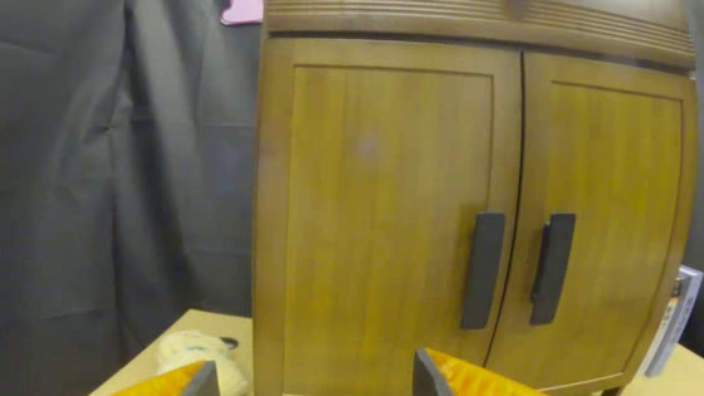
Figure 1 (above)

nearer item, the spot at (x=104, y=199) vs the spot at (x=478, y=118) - The spot at (x=478, y=118)
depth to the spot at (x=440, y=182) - 17 inches
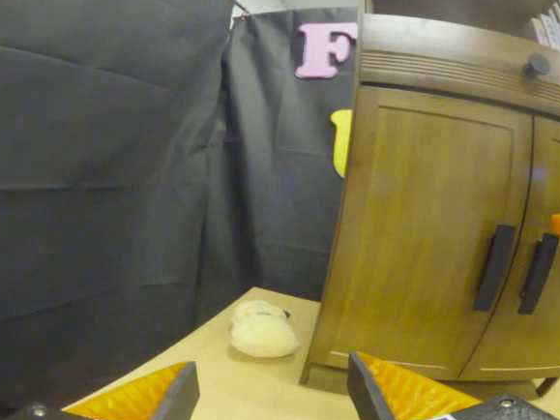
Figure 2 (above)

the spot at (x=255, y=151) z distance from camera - 60 inches
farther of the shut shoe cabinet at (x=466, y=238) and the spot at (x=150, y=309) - The spot at (x=150, y=309)
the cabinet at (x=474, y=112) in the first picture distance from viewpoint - 17 inches
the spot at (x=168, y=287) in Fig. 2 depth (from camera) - 56 inches
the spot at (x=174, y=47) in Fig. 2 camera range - 51 inches
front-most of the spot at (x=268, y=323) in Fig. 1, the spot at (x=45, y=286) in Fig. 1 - The spot at (x=268, y=323) in Fig. 1
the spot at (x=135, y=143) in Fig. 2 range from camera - 47 inches
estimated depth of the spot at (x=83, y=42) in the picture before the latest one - 45 inches
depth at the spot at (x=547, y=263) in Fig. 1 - 17 inches
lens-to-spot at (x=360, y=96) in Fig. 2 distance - 16 inches
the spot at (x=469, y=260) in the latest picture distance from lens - 16 inches
